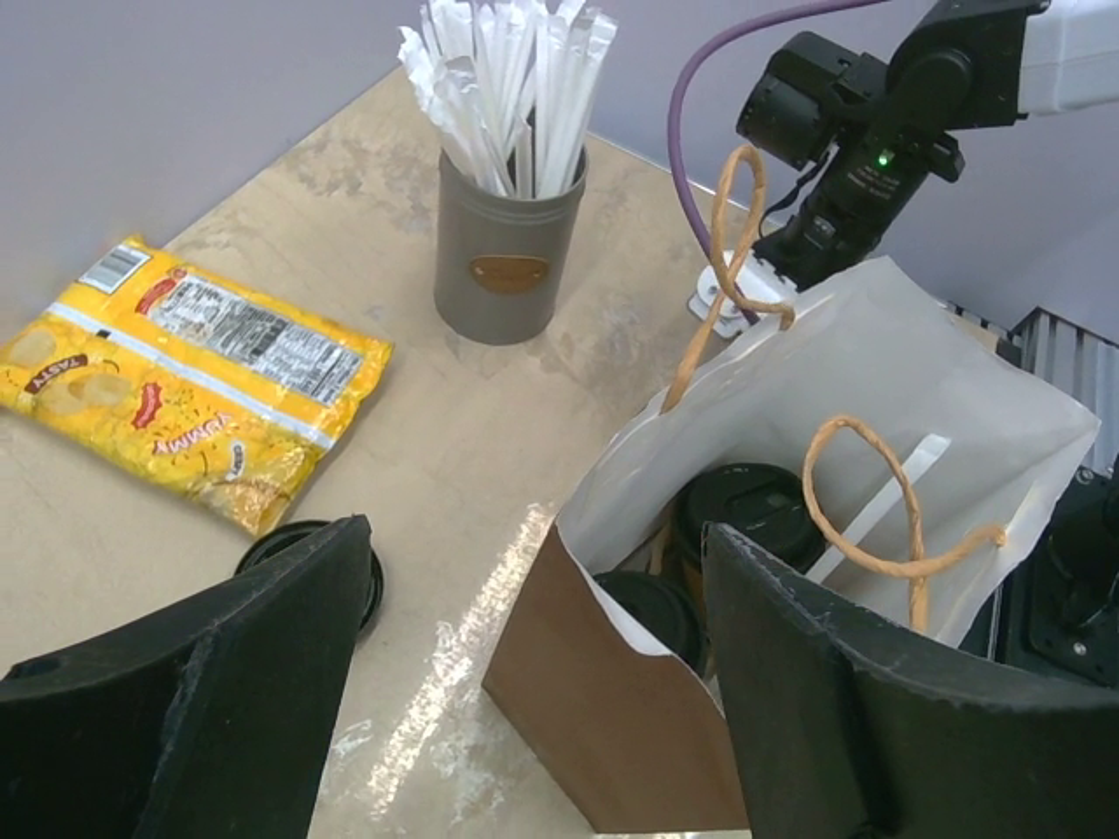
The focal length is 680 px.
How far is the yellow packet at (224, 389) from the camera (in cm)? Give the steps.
Actual span ~ 22.2 cm
Endpoints: (53, 304), (331, 443)
Span in pixels = sqrt((331 - 53)**2 + (443 - 304)**2) = 311 px
Distance = focal length * actual span / span in pixels = 680 * 22.2 / 311 = 48.5 cm
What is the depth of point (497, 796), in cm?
40.3
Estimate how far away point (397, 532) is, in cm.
47.6
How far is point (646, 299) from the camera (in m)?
0.634
